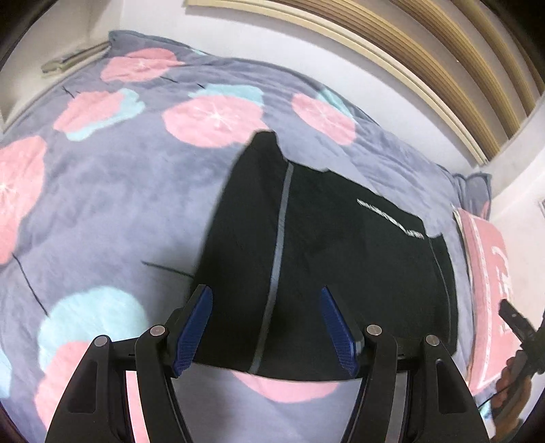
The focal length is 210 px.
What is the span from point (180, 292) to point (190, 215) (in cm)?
10.8

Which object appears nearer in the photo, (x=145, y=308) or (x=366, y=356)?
(x=366, y=356)

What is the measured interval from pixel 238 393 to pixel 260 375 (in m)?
0.039

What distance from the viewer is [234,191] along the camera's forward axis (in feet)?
0.784

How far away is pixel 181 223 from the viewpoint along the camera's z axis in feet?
0.865

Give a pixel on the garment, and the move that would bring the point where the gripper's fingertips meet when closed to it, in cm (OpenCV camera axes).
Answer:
(324, 273), offset (6.4, 1.4, 10.2)

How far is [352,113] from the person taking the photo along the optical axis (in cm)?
59.7

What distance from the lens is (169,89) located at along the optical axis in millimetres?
397

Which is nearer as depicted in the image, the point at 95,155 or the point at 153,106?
the point at 95,155

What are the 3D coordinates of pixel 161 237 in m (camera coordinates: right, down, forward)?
(-0.136, 0.009, 0.243)

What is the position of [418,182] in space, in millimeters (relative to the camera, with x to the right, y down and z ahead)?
(507, -163, 566)

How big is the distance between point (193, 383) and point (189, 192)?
25.2cm

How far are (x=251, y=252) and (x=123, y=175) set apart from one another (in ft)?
0.770

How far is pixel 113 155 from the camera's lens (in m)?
0.266

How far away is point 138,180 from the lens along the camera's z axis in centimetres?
26.4

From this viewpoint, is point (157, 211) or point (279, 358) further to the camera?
point (157, 211)

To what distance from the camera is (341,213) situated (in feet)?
0.915

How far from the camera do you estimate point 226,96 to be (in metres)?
0.429
